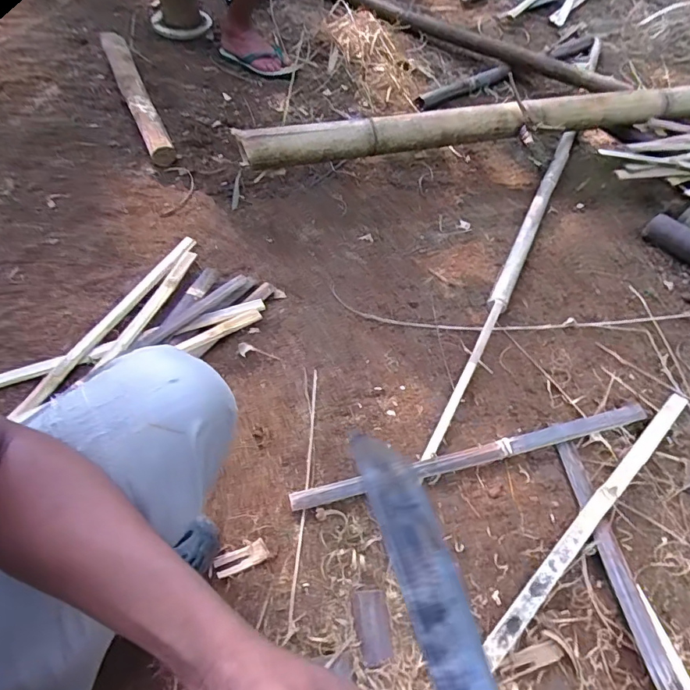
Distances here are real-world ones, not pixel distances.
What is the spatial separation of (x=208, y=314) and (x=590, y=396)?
74.2 cm

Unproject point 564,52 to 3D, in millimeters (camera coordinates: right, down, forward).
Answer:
(753, -1001, 1681)

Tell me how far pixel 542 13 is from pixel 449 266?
1.432 m

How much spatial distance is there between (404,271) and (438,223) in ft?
0.604

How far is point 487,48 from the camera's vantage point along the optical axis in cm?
161.1

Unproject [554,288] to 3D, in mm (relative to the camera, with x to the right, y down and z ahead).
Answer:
(463, -125, 1085)

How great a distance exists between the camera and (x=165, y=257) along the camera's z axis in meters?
1.049

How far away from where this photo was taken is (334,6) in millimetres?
1761

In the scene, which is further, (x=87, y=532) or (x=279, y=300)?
(x=279, y=300)

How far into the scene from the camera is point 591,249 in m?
1.172

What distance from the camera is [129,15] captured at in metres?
1.571

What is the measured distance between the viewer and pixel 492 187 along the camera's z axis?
133.2cm

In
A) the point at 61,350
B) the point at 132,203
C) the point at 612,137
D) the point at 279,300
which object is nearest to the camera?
the point at 61,350

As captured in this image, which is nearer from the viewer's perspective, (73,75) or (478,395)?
(478,395)

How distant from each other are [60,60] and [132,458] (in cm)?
152.9

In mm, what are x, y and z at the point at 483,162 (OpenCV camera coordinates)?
(393, -516, 1391)

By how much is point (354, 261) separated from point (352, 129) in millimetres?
311

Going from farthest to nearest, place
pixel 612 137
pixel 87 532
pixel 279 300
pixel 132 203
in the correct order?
pixel 612 137, pixel 132 203, pixel 279 300, pixel 87 532

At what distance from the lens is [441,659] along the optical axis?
24.5 centimetres

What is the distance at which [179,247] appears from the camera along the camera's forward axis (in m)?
1.056

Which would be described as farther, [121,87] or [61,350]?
[121,87]

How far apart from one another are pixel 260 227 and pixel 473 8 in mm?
1466

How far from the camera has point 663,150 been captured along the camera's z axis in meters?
1.282
